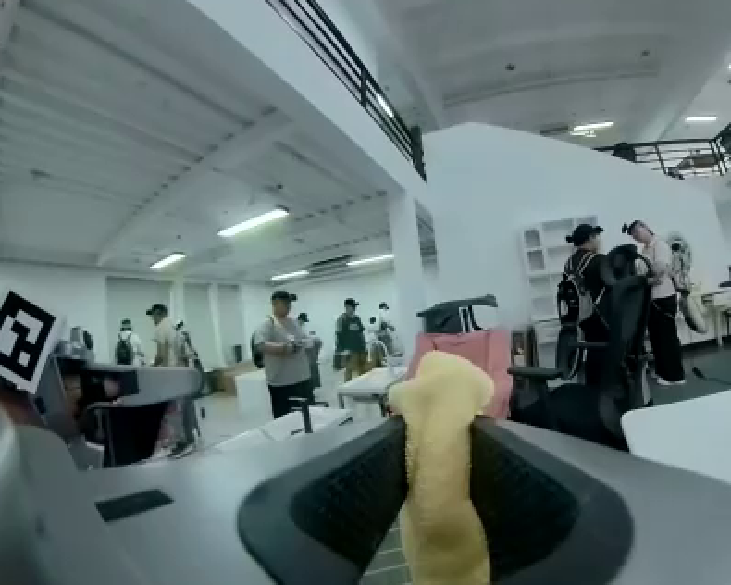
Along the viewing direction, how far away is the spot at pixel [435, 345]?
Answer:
~183.0 centimetres
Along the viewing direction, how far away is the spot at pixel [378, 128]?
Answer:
~240.7 centimetres
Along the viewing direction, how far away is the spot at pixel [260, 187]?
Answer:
~306.8 centimetres
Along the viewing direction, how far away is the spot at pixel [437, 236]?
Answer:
~364.2 centimetres
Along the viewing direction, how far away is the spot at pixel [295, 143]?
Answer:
~233.6 centimetres
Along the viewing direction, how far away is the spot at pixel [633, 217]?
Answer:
~235.4 centimetres
